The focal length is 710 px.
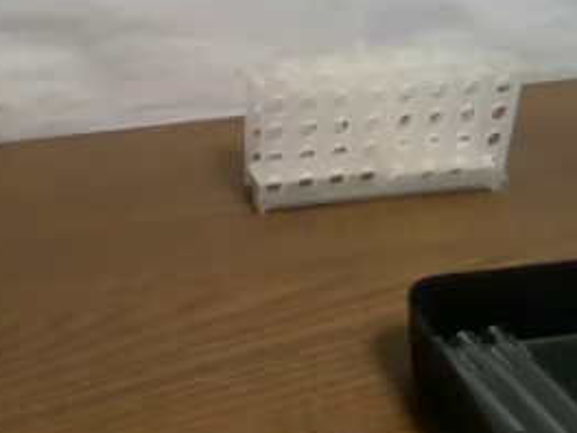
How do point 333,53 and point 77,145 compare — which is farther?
point 333,53

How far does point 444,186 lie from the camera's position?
1.758 feet

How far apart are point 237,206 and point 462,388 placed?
243mm

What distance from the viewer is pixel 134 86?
0.611 m

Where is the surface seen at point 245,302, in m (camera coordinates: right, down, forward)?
(-0.026, 0.050, 0.413)

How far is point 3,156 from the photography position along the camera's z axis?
1.854 ft

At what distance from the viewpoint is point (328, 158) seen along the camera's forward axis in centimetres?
49.9

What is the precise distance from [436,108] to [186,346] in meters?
0.242

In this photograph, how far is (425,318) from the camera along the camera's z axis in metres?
0.368

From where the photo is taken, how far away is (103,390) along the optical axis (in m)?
0.343

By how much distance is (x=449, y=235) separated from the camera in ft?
1.601

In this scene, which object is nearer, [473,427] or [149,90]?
[473,427]

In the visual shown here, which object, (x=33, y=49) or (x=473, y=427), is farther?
(x=33, y=49)

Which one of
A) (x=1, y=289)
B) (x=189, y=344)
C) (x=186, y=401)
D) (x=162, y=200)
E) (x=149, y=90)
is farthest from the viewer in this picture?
(x=149, y=90)

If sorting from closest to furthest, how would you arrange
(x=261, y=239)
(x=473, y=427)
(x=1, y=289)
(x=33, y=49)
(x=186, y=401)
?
(x=473, y=427) → (x=186, y=401) → (x=1, y=289) → (x=261, y=239) → (x=33, y=49)

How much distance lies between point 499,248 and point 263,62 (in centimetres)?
27.1

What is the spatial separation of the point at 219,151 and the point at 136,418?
29.6cm

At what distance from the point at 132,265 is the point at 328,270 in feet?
0.400

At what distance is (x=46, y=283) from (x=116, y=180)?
0.455 ft

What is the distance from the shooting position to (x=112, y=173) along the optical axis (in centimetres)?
54.4

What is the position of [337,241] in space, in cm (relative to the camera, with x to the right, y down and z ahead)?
(2.9, 1.6, 47.6)

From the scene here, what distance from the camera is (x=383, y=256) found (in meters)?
0.463

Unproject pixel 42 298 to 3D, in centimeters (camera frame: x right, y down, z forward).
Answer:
(-14.6, 4.9, 40.4)
